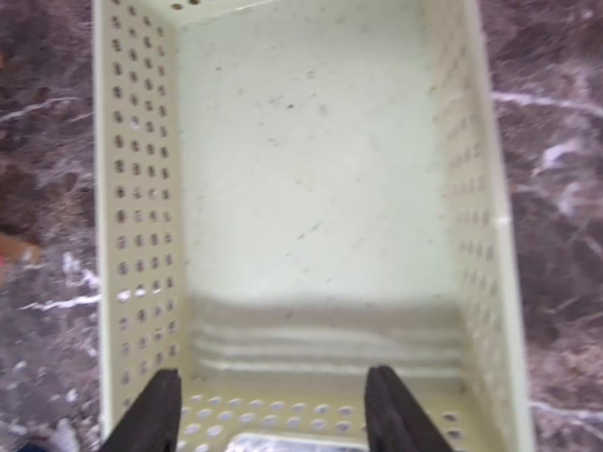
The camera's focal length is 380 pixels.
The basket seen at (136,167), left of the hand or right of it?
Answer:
left
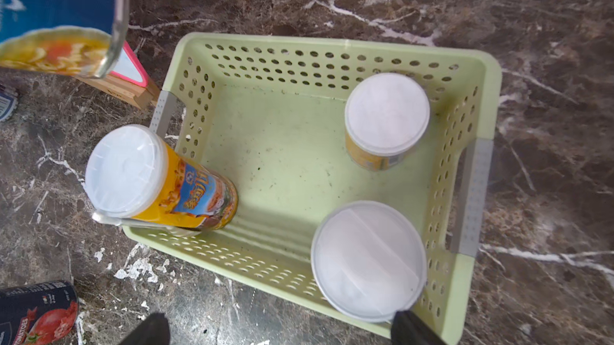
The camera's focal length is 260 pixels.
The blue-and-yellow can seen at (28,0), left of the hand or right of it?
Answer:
left
